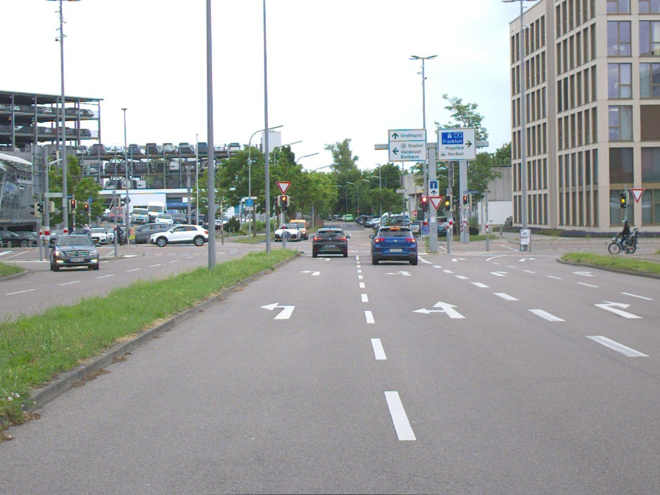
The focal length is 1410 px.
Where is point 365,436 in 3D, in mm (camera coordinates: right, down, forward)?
(255, 1364, 10275)

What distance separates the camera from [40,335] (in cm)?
1601

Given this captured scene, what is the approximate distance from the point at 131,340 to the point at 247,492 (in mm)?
9060

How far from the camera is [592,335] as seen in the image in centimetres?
1960

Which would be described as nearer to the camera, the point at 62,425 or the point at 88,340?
the point at 62,425

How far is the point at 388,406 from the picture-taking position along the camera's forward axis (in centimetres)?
1205

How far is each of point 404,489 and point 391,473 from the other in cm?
53

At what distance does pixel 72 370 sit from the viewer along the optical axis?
13.4 metres

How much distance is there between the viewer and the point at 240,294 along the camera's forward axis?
30.4m

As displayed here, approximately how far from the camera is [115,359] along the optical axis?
598 inches

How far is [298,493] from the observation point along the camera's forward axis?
8.15m

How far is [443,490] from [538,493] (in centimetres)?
56

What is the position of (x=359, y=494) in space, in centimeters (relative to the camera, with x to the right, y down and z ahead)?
(17, 140, 808)

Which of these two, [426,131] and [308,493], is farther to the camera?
[426,131]

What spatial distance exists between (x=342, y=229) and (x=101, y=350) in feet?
174

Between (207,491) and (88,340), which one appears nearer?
(207,491)

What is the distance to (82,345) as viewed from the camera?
15.3 m

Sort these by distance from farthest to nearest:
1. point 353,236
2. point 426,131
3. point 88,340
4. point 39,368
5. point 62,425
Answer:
point 426,131 → point 353,236 → point 88,340 → point 39,368 → point 62,425

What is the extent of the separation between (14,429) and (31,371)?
2.83 m

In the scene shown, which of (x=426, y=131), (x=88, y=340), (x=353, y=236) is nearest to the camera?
(x=88, y=340)

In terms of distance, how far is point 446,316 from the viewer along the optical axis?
24082mm

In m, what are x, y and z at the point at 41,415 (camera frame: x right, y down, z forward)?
(-2.31, 1.34, 11.30)

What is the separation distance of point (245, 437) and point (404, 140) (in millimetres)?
67229
